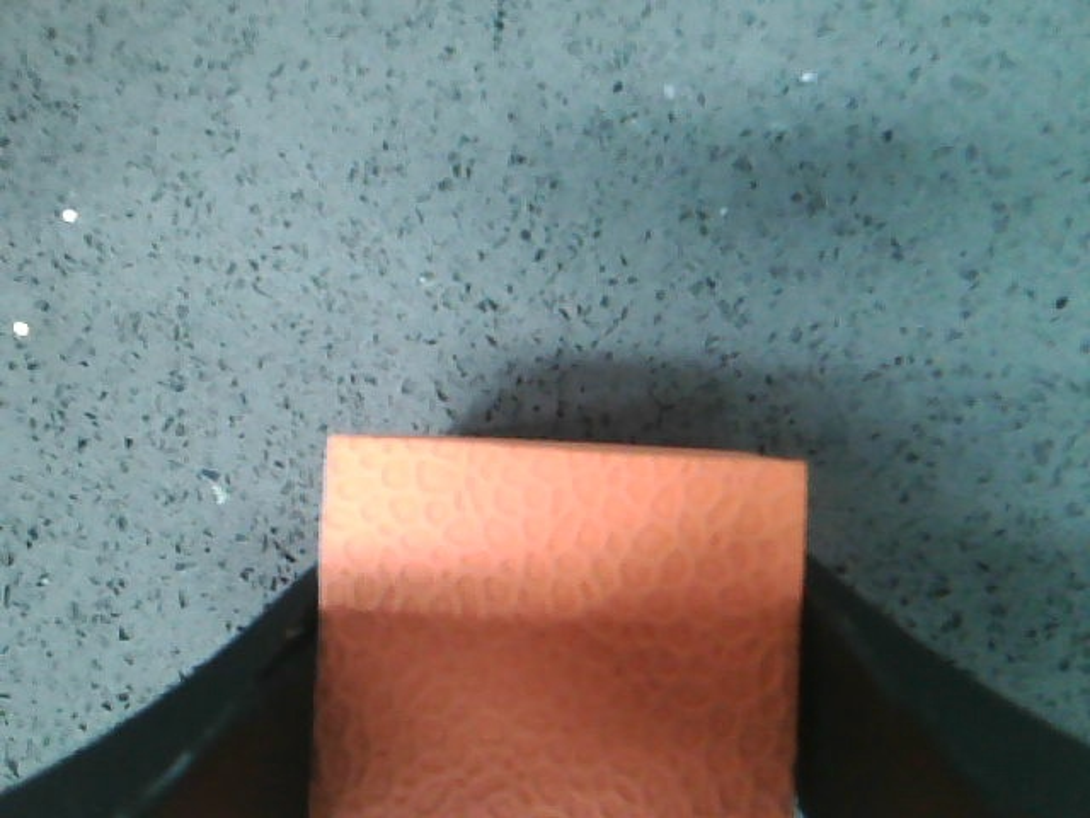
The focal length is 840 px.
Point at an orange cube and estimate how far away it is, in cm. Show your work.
Location: (562, 633)
Opposite edges: (320, 625), (798, 642)
Size in pixels = sqrt((798 - 320)^2 + (642 - 625)^2) = 478 px
Actual size ≈ 5.4 cm
Depth = focal length * actual size / size in pixels = 840 * 5.4 / 478 = 9.5 cm
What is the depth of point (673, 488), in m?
0.098
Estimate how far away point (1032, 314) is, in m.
0.161
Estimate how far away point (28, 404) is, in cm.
18.1
